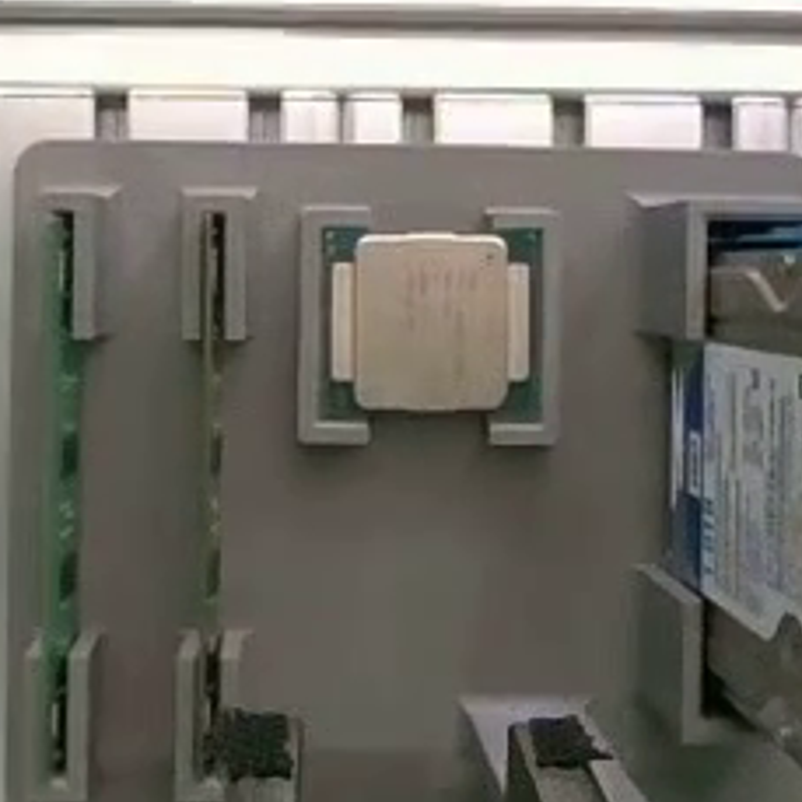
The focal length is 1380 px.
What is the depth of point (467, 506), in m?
0.353
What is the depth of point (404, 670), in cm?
35.2
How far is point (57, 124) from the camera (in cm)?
35.8
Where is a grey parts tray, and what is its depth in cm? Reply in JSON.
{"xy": [422, 562], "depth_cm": 35.2}
